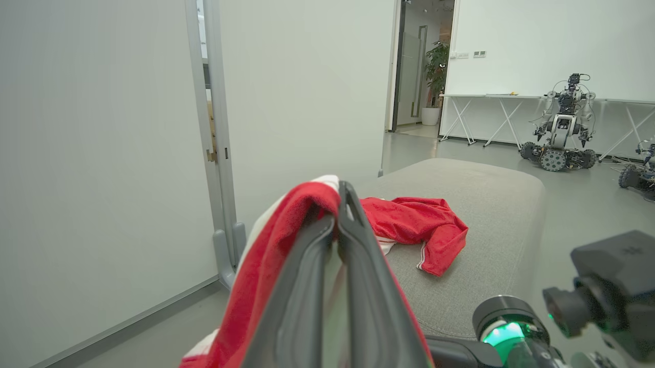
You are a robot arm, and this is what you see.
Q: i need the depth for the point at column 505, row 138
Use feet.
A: 10.6 ft
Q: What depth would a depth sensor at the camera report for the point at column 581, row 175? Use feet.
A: 7.2 ft
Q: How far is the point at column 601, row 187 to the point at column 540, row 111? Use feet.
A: 4.4 ft
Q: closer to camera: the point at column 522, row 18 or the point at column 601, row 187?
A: the point at column 601, row 187
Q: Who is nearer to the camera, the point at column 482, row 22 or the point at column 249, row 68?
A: the point at column 249, row 68
